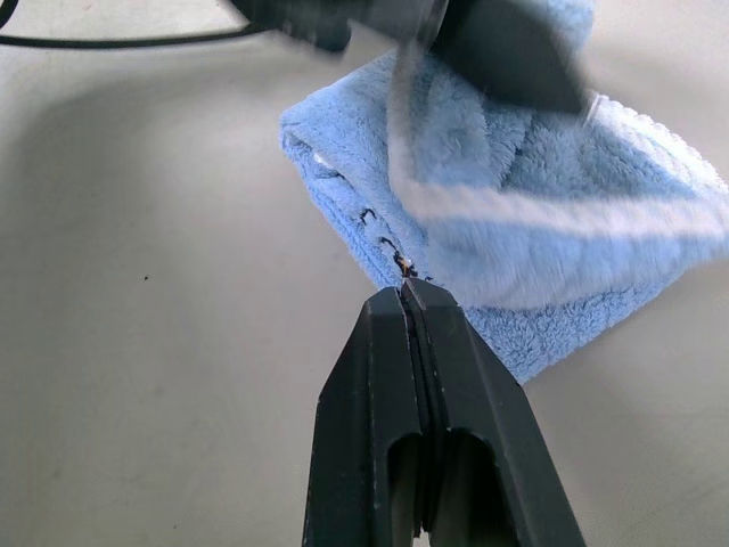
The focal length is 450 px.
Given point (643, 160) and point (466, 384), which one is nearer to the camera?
point (466, 384)

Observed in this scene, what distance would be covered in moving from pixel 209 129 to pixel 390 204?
0.138 m

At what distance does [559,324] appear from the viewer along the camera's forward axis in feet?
0.450

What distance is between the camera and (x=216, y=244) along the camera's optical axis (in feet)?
0.676

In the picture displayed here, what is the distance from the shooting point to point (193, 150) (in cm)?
23.8

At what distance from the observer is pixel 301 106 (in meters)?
0.193

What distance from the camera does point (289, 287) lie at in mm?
188

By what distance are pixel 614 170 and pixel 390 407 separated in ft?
0.416

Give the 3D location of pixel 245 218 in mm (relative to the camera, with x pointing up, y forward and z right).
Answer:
(25, 210, -53)

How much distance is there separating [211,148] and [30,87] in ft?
0.525

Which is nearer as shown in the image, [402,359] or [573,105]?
[402,359]

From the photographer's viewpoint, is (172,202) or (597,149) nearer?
(597,149)

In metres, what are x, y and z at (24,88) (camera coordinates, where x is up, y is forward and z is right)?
(0.121, 0.293, -0.220)

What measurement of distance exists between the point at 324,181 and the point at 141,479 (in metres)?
0.132

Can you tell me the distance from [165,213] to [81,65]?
16.2 cm

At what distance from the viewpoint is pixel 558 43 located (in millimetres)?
128

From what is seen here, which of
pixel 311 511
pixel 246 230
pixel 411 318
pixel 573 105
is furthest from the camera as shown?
pixel 246 230

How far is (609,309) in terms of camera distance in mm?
150

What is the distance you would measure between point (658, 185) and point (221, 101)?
0.218 m

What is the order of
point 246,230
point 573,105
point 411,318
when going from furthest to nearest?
point 246,230, point 573,105, point 411,318

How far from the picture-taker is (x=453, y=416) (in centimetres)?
5.9

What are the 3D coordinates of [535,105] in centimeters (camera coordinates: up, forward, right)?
(4.7, 12.6, 5.0)

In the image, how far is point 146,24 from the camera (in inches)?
12.24
